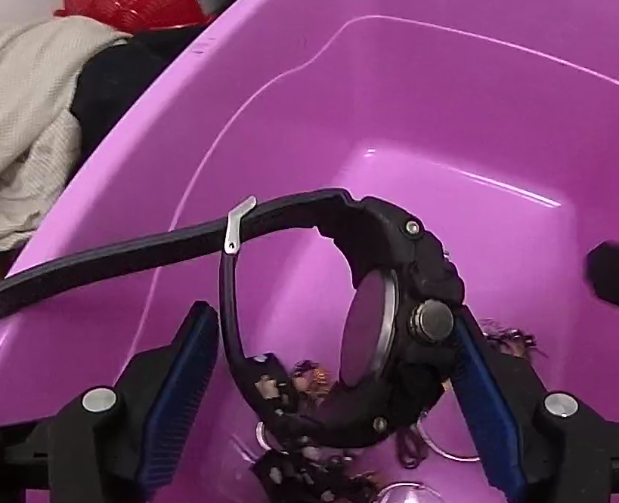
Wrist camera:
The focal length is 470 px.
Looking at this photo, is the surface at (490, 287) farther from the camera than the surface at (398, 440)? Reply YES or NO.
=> YES
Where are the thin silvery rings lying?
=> They are at the bottom of the purple tub, beneath the item being held up.
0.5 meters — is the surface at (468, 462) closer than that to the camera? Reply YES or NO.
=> YES
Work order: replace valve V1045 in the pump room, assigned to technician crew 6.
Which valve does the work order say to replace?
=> The work order says to replace valve V1045.
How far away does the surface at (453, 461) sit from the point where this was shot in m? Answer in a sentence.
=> The estimated depth of the surface at (453, 461) from the camera is 0.251 meters.
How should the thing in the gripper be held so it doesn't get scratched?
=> Grip it gently by the sides of its case and keep the jaws off the glass face.
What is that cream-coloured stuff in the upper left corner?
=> A piece of knitted-looking fabric
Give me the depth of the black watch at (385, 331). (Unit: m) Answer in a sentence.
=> The camera's distance to the black watch at (385, 331) comes out to 0.105 meters.
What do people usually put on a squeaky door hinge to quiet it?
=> A little oil
